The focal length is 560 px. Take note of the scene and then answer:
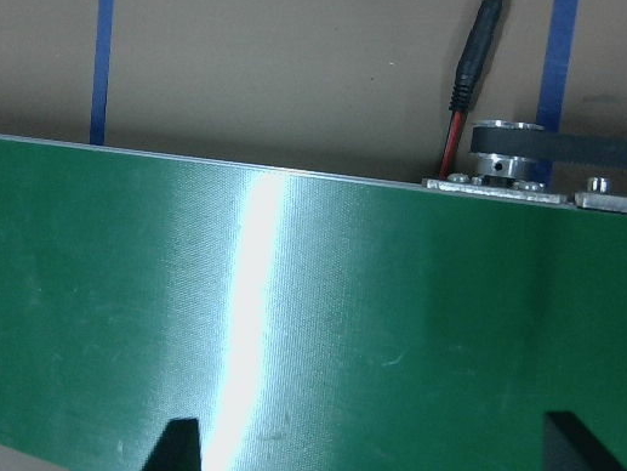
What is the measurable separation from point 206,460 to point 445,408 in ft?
0.346

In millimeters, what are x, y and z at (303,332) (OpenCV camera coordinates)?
(-4, 38, 223)

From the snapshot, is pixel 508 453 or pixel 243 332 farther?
pixel 243 332

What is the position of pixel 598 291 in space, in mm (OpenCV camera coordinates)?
(95, 19, 185)

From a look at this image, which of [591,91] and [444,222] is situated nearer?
[444,222]

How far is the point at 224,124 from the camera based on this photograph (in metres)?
0.298

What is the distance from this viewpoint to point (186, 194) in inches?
9.27

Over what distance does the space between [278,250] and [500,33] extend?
0.139 meters

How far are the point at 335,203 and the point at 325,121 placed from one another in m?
0.079

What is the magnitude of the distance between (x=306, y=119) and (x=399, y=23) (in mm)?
64

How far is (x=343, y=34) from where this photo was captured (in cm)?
27.1

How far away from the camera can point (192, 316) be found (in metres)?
0.240

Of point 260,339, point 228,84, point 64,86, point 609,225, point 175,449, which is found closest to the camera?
point 175,449

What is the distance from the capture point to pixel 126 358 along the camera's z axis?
253mm

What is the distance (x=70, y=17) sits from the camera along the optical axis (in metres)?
0.325

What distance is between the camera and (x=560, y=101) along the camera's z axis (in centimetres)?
24.0

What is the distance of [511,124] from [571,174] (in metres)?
0.051

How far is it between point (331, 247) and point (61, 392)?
15.1 centimetres

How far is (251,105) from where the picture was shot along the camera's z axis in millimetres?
291

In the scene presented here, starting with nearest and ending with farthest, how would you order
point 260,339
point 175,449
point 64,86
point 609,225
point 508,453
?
point 175,449, point 609,225, point 508,453, point 260,339, point 64,86

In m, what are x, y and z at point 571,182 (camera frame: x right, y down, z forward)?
(0.114, -0.023, 0.243)

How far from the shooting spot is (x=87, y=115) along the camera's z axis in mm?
328
